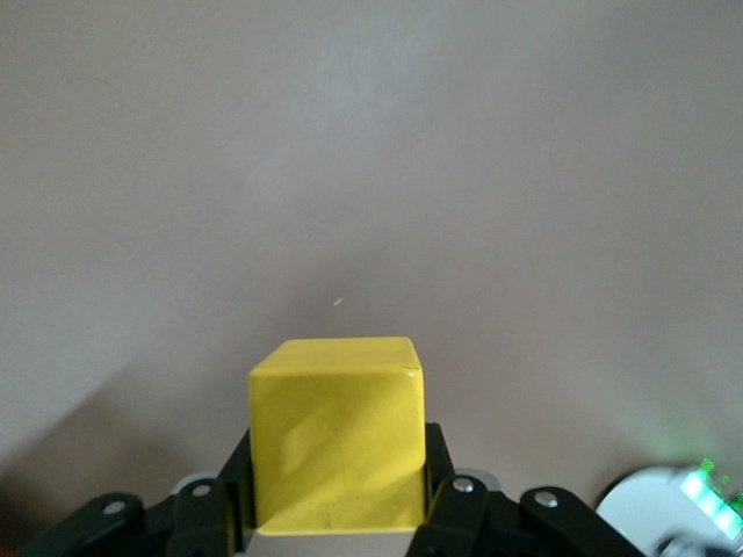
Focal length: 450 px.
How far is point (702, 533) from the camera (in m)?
0.526
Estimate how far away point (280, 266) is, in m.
0.488
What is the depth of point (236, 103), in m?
0.443
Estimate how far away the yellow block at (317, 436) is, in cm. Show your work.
Physical size ~ 5.0 cm
Opposite edges: (251, 438), (424, 433)
Apparent size = sqrt((424 - 251)**2 + (438 - 433)**2) = 173 px
Depth = focal length * physical size / apparent size = 450 * 5.0 / 173 = 13.0 cm
